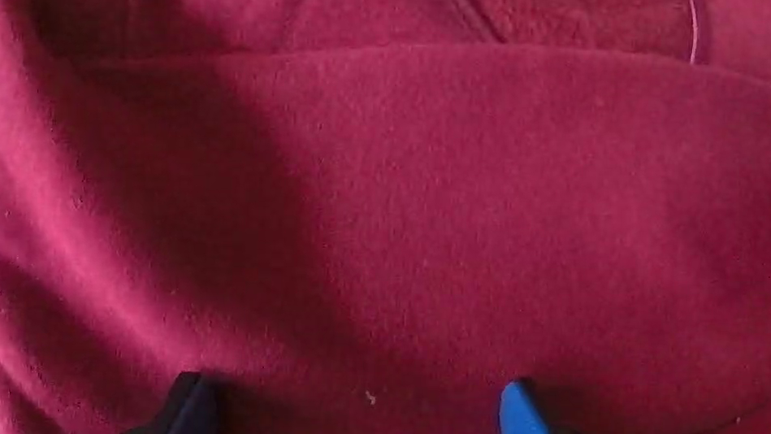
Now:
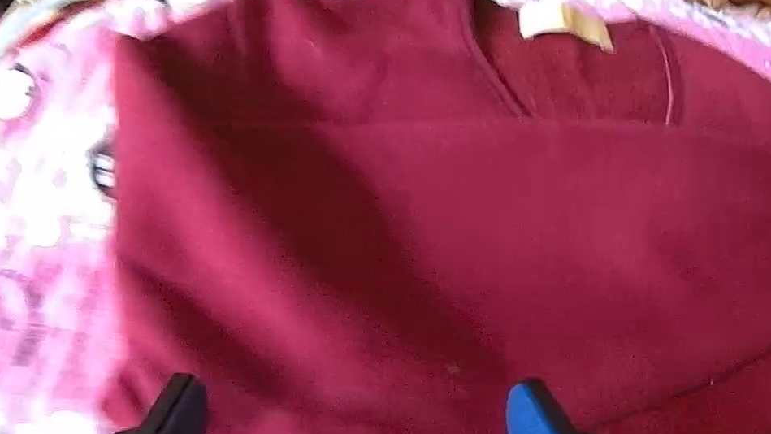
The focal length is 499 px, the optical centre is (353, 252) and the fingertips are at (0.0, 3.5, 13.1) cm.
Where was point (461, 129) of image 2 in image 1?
[409, 56]
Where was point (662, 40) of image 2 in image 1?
out of view
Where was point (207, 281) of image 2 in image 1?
[57, 265]
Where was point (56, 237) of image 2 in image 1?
out of view
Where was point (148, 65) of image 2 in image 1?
[6, 0]
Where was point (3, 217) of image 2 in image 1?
out of view
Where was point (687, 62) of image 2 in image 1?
out of view
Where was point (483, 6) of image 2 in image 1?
out of view
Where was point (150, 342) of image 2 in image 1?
out of view
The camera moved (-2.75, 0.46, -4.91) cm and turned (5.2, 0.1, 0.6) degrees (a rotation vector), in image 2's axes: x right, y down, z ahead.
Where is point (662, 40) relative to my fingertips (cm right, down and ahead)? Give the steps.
Same point in image 1: out of view, so can't triangulate
Depth by eye ≈ 20.6 cm
Right of the camera ≈ 16.1 cm
Down from the camera ≈ -11.0 cm
Offset = (right, down, depth) - fingertips = (16.1, -11.0, 20.6) - (0.0, 3.5, 13.1) = (16.1, -14.5, 7.5) cm
Would the fingertips close on that exact spot? no
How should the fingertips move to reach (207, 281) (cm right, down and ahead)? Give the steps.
Same point in image 1: (57, 265)
Lens distortion: too large to triangulate
Depth by eye ≈ 15.8 cm
Right of the camera ≈ -4.8 cm
Down from the camera ≈ 1.0 cm
Offset = (right, down, depth) - fingertips = (-4.8, 1.0, 15.8) - (0.0, 3.5, 13.1) = (-4.8, -2.5, 2.7) cm
Would the fingertips close on that exact spot? no
